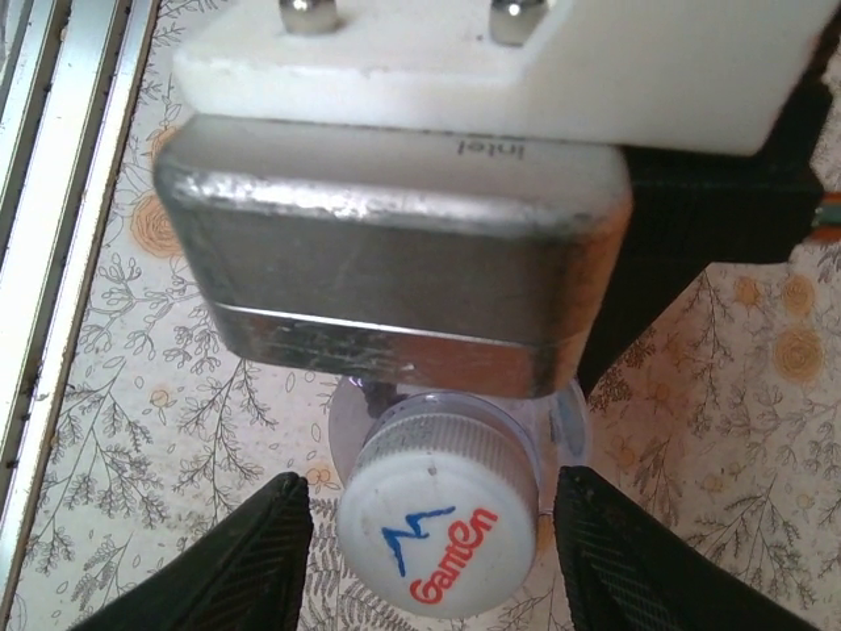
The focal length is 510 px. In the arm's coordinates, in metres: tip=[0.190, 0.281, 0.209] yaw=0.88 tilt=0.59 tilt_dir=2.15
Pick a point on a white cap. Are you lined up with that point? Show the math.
White cap: at (436, 518)
Spot straight below the gripper: (433, 491)
Error right in the image: about -0.004 m
Error up in the image: about 0.002 m
Image right, in the arm's axes = (cos(yaw), sin(yaw)) = (cos(0.88), sin(0.88)) = (0.637, 0.771)
Image up, in the arm's axes = (-sin(yaw), cos(yaw)) = (-0.771, 0.637)
Move = error right * image right + error up * image up = -0.004 * (0.637, 0.771) + 0.002 * (-0.771, 0.637) = (-0.004, -0.002) m
New position = tip + move = (0.190, 0.281) + (-0.004, -0.002) = (0.186, 0.279) m
Length of the move = sqrt((-0.004)^2 + (-0.002)^2) = 0.004 m
Lined up (within 0.02 m)? 0.004 < 0.02, so yes
